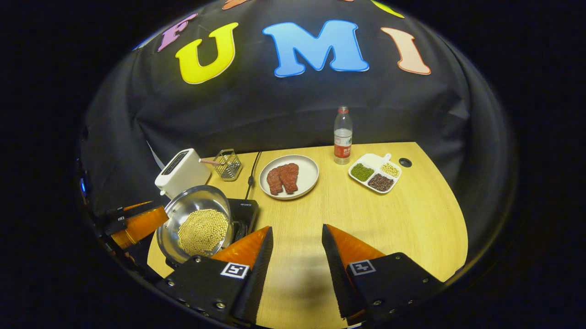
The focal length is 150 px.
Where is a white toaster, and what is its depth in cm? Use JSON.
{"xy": [186, 172], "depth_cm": 43.3}
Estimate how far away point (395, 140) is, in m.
0.55
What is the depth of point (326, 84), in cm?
43.4
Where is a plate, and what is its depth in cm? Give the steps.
Position in the image: (308, 175)
Endpoints: (260, 185), (318, 169)
Apparent size = √((318 − 260)² + (185 − 169)²) = 60 px
Actual size ≈ 20.9 cm
Distance from the camera = focal length × actual size ÷ apparent size = 150 × 20.9 ÷ 60 = 52.2 cm
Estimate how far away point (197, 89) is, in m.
0.44
